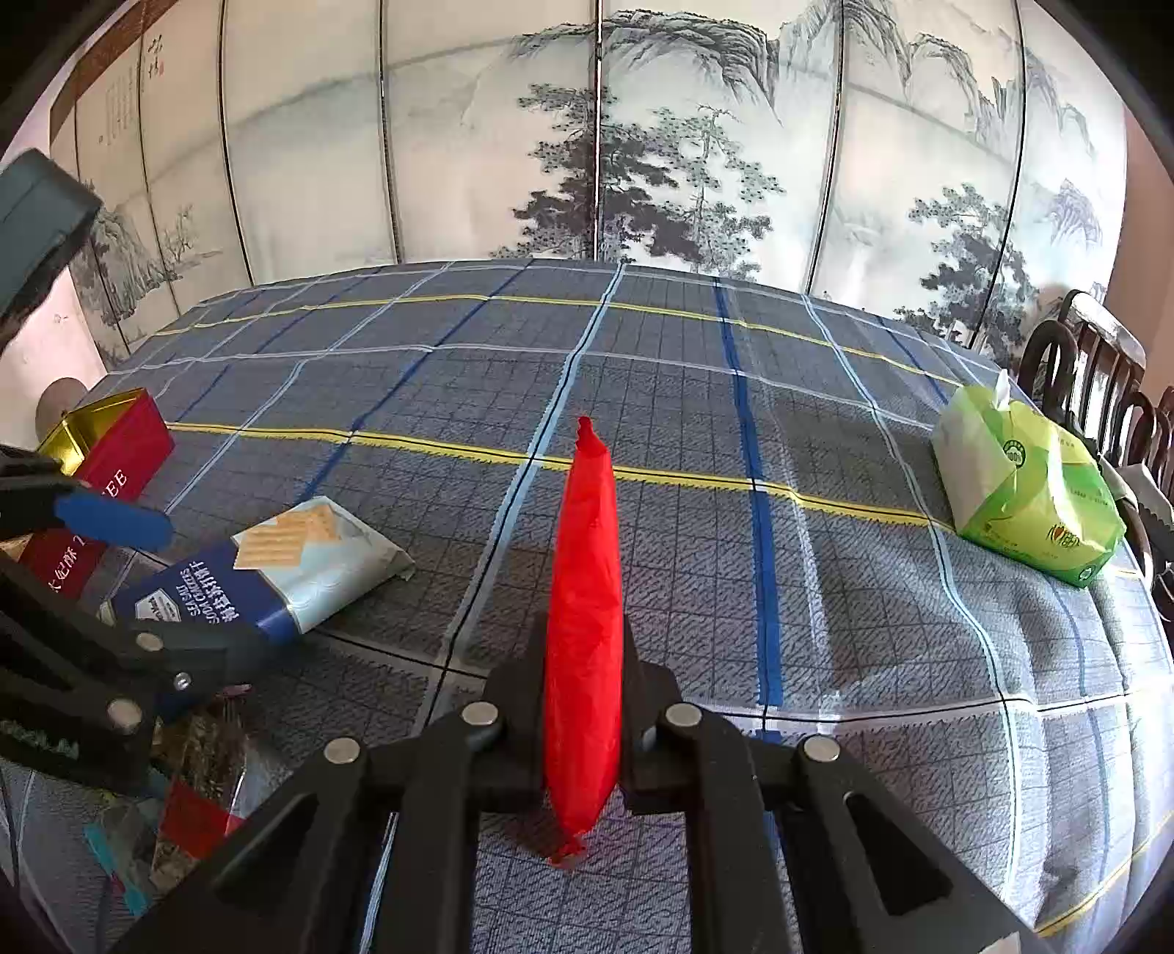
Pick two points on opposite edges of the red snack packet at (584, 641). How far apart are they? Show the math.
Physical span ≈ 1.6 cm
Edge pixels: (545, 640), (623, 642)
Apparent span = √((623 − 545)² + (642 − 640)²) = 78 px
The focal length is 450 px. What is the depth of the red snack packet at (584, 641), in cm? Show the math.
Distance from the camera = focal length × physical span ÷ apparent span = 450 × 1.6 ÷ 78 = 9.2 cm
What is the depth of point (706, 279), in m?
0.432
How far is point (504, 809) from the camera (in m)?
0.066
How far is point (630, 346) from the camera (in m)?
0.298
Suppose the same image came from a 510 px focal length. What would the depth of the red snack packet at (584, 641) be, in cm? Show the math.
Distance from the camera = focal length × physical span ÷ apparent span = 510 × 1.6 ÷ 78 = 10.5 cm
